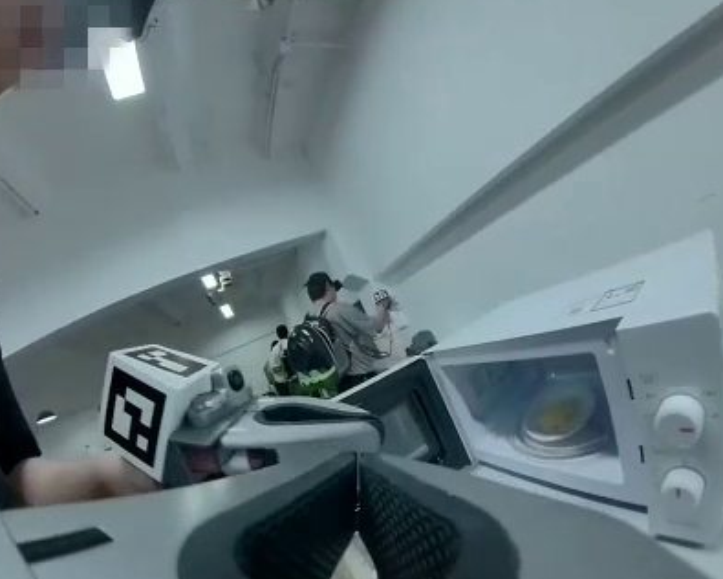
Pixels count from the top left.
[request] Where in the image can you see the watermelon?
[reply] Watermelon not visible
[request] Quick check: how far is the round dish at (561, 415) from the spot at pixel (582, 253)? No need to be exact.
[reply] 1.1 m
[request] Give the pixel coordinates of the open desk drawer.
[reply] Open desk drawer not found
